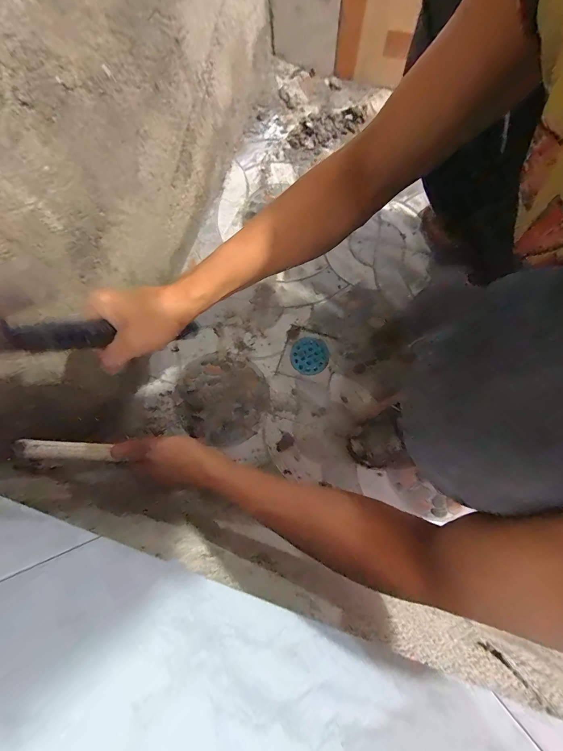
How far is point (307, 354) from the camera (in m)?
0.605
